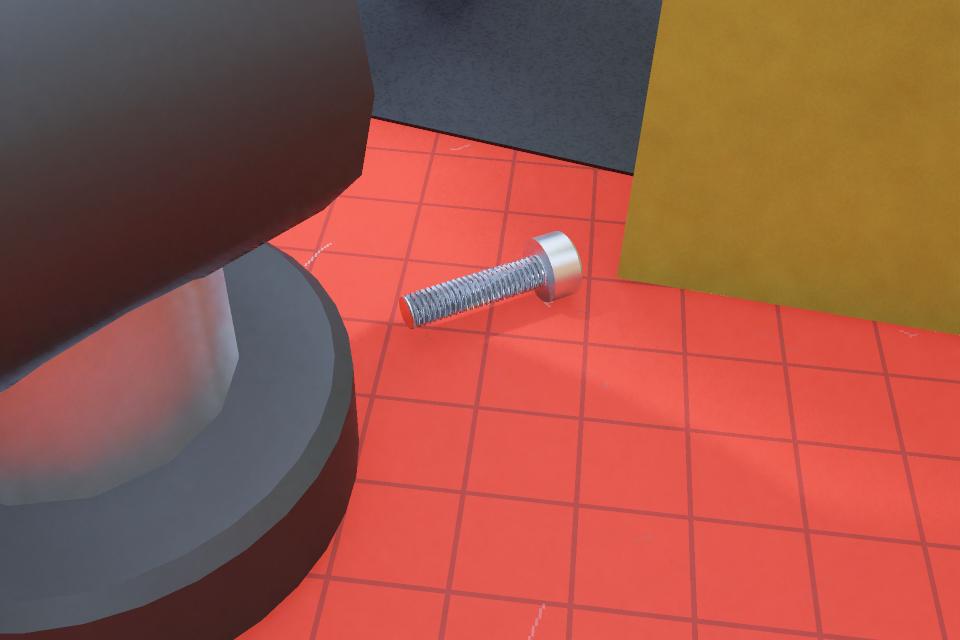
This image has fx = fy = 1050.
Operator: how far the surface at column 233, row 594 from the bolt at pixel column 534, row 273
Measure in centimeters. Number only.
Robot: 12.6
Operator: What distance is the surface at column 867, row 408 from the camera at (centimeters)? Number only.
Robot: 28.0
Operator: How much distance separates the camera from the bolt at pixel column 534, row 273 (centimeters)? Number only.
Robot: 29.6
Operator: Farther one, the surface at column 233, row 594 or the surface at column 761, row 183?
Robot: surface at column 761, row 183
